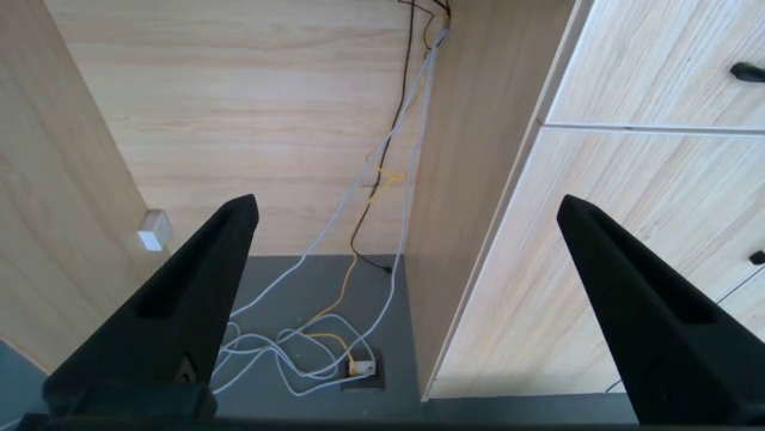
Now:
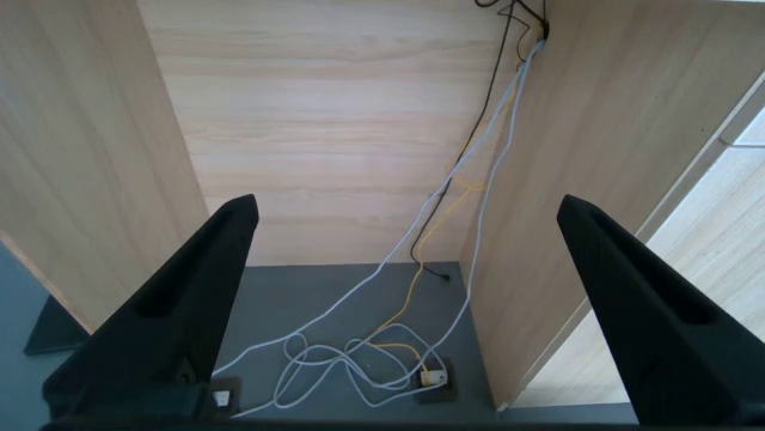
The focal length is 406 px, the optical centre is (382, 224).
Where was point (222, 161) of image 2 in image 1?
[150, 149]
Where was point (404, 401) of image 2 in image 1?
[330, 390]
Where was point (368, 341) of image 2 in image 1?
[301, 331]
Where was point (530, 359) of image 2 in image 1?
[438, 349]
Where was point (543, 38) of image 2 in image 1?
[447, 27]
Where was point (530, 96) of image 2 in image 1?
[440, 85]
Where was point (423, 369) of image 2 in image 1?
[350, 359]
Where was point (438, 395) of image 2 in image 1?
[366, 385]
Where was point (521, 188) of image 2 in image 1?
[435, 178]
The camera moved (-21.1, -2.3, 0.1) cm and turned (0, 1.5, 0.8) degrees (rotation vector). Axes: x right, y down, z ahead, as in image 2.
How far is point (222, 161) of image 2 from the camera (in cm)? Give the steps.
In image 1: (150, 149)
Lens distortion: small
Corrected for the turn = (150, 149) rotated by (0, -1.5, -0.8) degrees = (135, 151)
Parallax in x = 135 - 222 = -87 px
Pixels from centre = 135 - 382 = -247 px
Depth = (focal length × move right - pixels from centre × move ahead) / parallax = (406 × (-21.1) - (-247) × 0.1) / (-87) = (-8566.6 - (-24.7)) / (-87) = -8541.9 / (-87) = 98.2 cm
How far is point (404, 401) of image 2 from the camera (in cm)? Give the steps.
In image 1: (330, 390)
Lens distortion: small
Corrected for the turn = (330, 390) rotated by (0, -1.5, -0.8) degrees = (321, 391)
Parallax in x = 321 - 404 = -83 px
Pixels from centre = 321 - 382 = -61 px
Depth = (focal length × move right - pixels from centre × move ahead) / parallax = (406 × (-21.1) - (-61) × 0.1) / (-83) = (-8566.6 - (-6.1)) / (-83) = -8560.5 / (-83) = 103.1 cm
